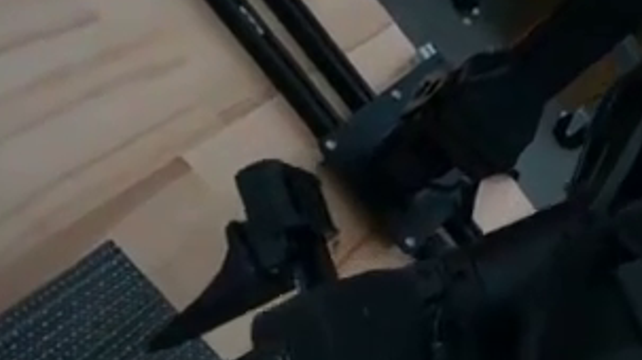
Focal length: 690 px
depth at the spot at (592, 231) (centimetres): 22.5
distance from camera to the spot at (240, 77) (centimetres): 60.5
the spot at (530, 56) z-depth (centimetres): 48.7
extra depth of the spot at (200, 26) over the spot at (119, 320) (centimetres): 13.9
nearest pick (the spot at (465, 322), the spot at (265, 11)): spot at (465, 322)
